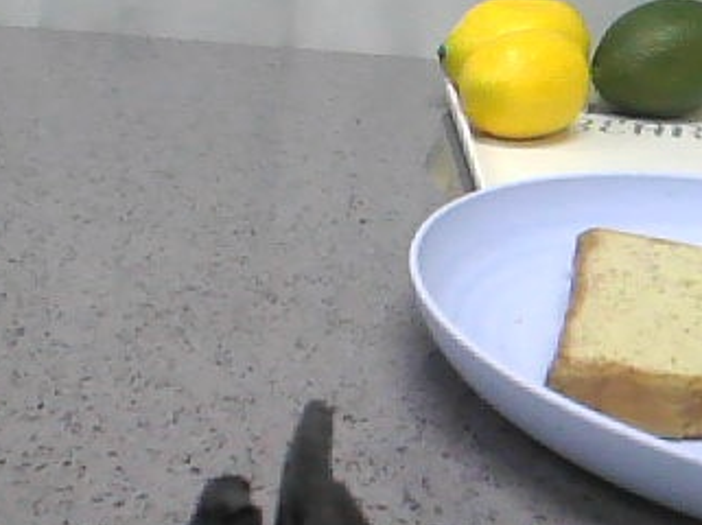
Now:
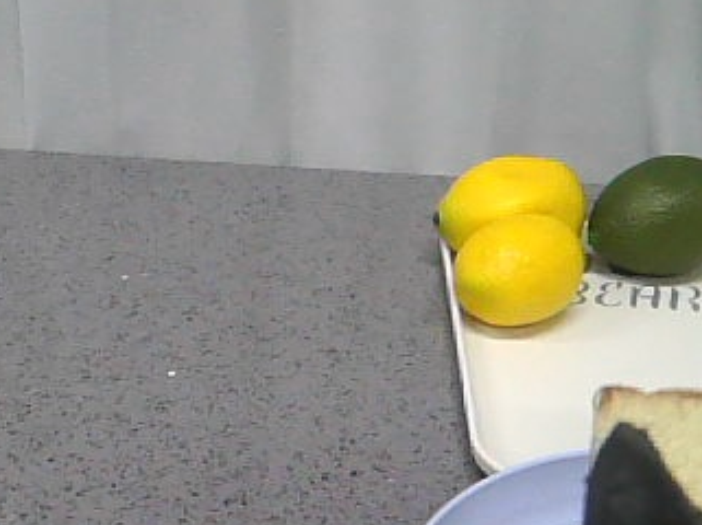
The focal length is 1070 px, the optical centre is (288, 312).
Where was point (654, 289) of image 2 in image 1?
[658, 126]
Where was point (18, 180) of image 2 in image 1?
[22, 45]
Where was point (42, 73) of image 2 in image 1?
out of view
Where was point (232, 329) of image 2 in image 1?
[238, 136]
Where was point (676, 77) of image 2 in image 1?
out of view
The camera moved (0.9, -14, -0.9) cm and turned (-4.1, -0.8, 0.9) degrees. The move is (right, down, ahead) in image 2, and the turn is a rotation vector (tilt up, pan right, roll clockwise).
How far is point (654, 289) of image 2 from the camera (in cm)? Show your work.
Match in image 1: (658, 126)
Lens distortion: small
Without the rotation = (658, 126) rotated by (4.1, 0.8, -0.9) degrees = (677, 39)
Disparity in y = 39 − 289 = -250 px
Pixels from centre = 39 − 312 = -273 px
Depth = (focal length × move down − pixels from centre × move ahead) ÷ disparity = (1070 × (-14) − (-273) × (-0.9)) ÷ (-250) = (-14980 − 245.7) ÷ (-250) = -15225.7 ÷ (-250) = 60.9 cm
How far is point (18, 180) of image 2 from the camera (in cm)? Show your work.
Match in image 1: (22, 45)
Lens distortion: small
Without the rotation = (22, 45) rotated by (4.1, 0.8, -0.9) degrees = (28, -33)
Disparity in y = -33 − 180 = -213 px
Pixels from centre = -33 − 312 = -345 px
Depth = (focal length × move down − pixels from centre × move ahead) ÷ disparity = (1070 × (-14) − (-345) × (-0.9)) ÷ (-213) = (-14980 − 310.5) ÷ (-213) = -15290.5 ÷ (-213) = 71.8 cm
